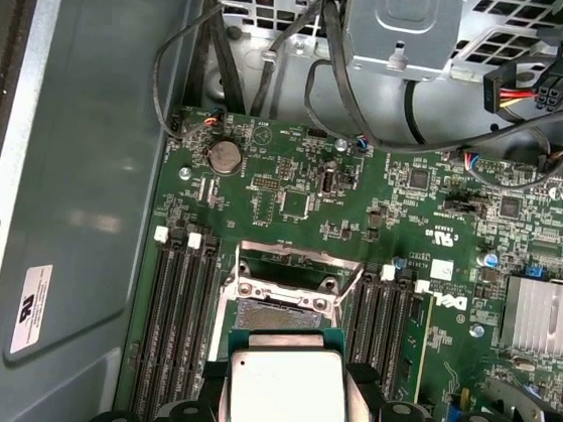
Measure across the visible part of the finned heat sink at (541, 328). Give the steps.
Physical span ≈ 4.1 cm
Opposite edges: (538, 353), (549, 283)
Apparent span = √((549 − 538)² + (353 − 283)²) = 71 px
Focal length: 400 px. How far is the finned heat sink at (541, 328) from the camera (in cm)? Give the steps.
Depth = focal length × physical span / apparent span = 400 × 4.1 / 71 = 23.1 cm
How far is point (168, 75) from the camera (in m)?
0.245
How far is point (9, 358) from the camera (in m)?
0.136
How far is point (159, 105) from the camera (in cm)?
22.2
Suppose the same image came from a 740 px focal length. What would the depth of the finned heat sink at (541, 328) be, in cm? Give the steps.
Depth = focal length × physical span / apparent span = 740 × 4.1 / 71 = 42.7 cm
